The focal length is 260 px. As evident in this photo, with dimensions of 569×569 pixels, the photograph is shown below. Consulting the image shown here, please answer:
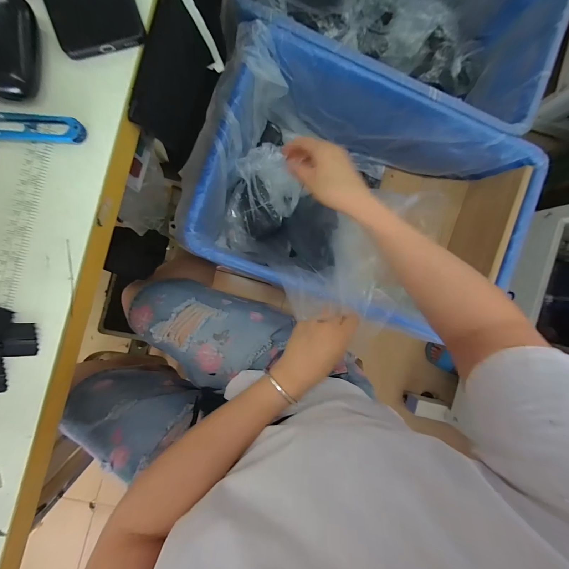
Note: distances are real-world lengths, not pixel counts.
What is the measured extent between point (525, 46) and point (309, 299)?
73.2 cm

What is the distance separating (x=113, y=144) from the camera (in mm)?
257

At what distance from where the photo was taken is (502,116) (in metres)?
0.54

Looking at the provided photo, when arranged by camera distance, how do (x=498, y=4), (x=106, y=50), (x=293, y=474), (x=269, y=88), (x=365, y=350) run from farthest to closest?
(x=365, y=350), (x=498, y=4), (x=269, y=88), (x=106, y=50), (x=293, y=474)

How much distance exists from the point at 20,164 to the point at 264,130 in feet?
1.62

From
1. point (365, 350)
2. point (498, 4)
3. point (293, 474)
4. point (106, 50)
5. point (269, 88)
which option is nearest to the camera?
point (293, 474)

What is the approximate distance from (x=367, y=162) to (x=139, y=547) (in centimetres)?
79.0

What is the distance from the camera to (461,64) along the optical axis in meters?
0.68

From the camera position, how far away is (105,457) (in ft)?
1.42

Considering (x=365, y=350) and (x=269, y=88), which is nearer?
(x=269, y=88)

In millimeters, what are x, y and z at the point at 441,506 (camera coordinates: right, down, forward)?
(87, 123, 142)

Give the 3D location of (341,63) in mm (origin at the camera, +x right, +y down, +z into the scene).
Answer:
(98, -381, 446)

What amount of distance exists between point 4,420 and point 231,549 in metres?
0.26

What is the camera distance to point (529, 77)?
1.674 feet

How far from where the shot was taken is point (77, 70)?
0.25 meters

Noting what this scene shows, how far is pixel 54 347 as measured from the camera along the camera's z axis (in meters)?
0.26

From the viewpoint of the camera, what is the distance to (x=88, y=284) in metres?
0.28

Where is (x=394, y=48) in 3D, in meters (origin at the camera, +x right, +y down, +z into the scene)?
(0.266, -0.568, 0.621)

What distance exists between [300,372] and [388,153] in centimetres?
54.5

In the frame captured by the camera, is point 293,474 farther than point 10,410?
No

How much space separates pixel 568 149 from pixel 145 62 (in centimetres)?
129.0

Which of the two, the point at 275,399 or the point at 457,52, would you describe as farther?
the point at 457,52

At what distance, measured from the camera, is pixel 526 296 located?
85.4 centimetres
